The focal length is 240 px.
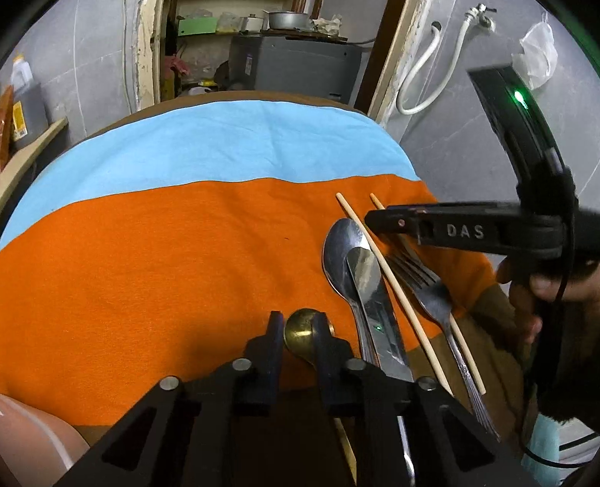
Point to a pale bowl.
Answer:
(17, 446)

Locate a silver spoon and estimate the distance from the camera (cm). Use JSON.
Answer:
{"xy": [342, 254], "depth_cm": 14.9}

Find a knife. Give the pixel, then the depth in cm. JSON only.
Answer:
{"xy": [373, 300], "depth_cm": 13.2}

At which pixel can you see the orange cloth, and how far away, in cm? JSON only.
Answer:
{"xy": [148, 269], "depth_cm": 11.4}

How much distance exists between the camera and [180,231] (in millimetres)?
134

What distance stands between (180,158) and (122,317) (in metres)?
0.136

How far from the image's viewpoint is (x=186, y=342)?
0.097m

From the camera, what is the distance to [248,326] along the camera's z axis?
0.111m

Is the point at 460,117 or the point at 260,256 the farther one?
the point at 460,117

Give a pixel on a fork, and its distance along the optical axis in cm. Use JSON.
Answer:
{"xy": [428, 288], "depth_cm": 13.7}

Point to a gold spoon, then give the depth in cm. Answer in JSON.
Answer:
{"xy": [303, 334], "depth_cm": 10.8}

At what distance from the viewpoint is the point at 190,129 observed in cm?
20.0

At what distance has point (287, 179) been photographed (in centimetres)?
19.0

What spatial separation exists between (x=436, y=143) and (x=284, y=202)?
28.88 inches

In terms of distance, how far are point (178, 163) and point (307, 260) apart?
0.133m

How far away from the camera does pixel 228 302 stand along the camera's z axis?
0.116 m

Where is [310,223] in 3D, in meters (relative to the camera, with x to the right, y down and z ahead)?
(0.007, -0.014, 0.165)

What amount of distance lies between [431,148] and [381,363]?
0.796m

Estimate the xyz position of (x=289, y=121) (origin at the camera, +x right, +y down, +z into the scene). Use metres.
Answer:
(-0.011, -0.138, 0.243)

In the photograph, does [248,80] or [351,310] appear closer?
[351,310]

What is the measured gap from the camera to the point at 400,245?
0.172 metres

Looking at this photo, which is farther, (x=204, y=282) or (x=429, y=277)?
(x=429, y=277)

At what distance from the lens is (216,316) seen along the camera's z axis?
10.9 centimetres
